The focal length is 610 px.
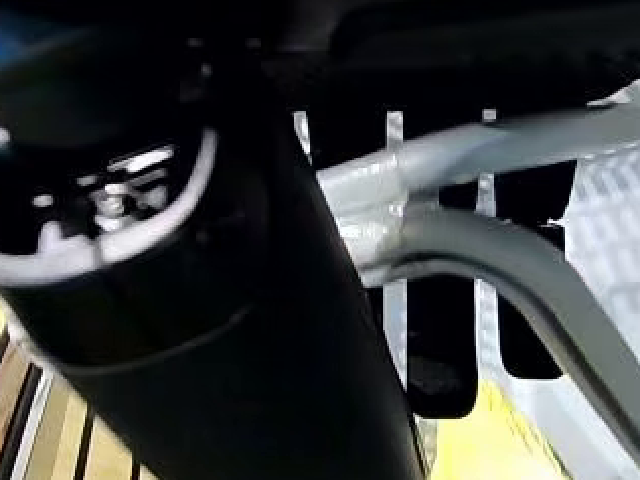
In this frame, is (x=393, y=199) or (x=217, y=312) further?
(x=393, y=199)

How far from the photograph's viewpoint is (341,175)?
99 mm

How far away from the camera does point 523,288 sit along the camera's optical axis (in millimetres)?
97

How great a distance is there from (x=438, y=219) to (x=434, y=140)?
1.3 cm

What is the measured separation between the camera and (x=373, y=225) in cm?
9.6

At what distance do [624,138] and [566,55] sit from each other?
5.9 cm

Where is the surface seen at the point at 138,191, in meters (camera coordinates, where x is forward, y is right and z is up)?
(0.056, -0.015, 0.004)

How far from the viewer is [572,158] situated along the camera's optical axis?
107 mm

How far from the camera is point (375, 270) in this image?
0.308ft

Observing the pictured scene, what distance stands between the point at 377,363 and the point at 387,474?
0.65 inches

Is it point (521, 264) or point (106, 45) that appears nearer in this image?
point (106, 45)

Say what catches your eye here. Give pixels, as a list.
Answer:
- handle [555, 302]

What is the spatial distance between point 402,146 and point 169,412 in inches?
2.21

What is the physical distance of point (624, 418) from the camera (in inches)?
4.31

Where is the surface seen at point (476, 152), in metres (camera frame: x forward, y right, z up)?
(0.096, 0.025, 0.014)

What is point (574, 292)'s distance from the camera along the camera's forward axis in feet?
0.32

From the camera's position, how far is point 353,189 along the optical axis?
9.8cm
